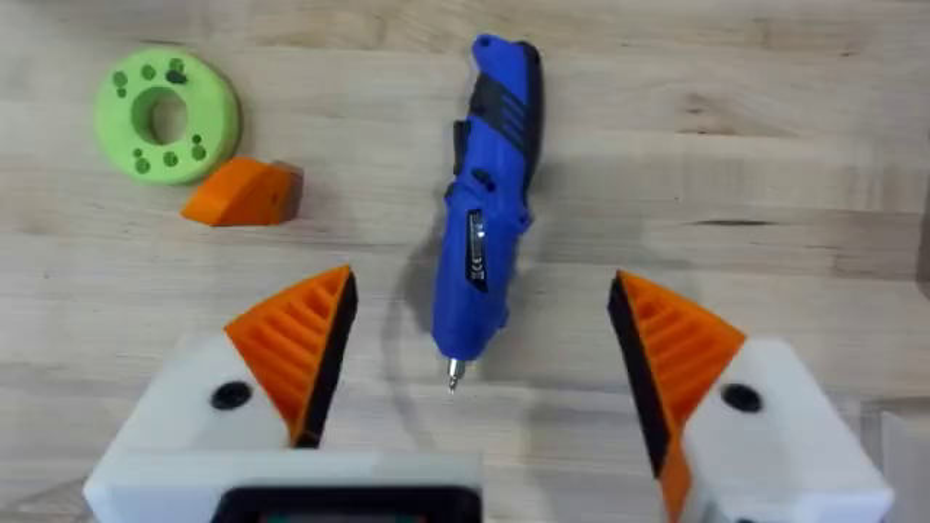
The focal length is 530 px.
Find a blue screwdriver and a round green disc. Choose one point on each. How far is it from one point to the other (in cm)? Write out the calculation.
Blue screwdriver: pixel (499, 135), depth ≈ 32.3 cm
Round green disc: pixel (160, 71), depth ≈ 34.3 cm
Offset in the image plane ≈ 22.3 cm
Depth offset = 34.3 - 32.3 = 2.0 cm
Total distance = √(offset in the image plane² + depth offset²) = √(22.3² + 2.0²) = 22.4 cm
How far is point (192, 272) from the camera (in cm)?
37.2
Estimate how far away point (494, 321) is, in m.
0.330
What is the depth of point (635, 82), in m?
0.356
